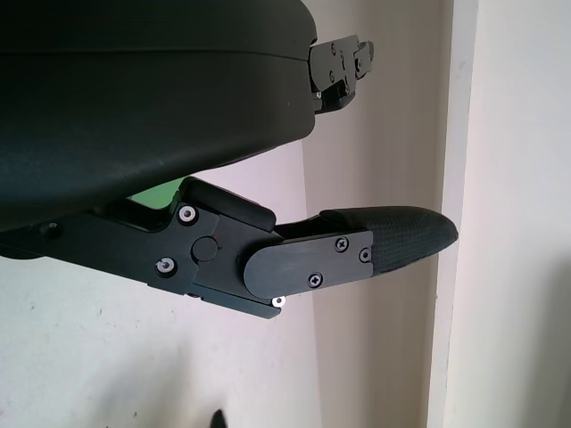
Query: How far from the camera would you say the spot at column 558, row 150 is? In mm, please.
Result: The spot at column 558, row 150 sits about 412 mm away.
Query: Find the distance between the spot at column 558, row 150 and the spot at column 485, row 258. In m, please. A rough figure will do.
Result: About 0.16 m.
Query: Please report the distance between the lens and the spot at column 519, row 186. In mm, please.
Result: Its depth is about 438 mm.
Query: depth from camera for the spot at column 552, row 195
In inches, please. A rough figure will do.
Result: That's 17 in.
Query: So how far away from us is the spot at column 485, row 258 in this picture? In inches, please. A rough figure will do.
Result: That's 19 in.
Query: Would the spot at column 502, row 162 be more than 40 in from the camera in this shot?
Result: No.
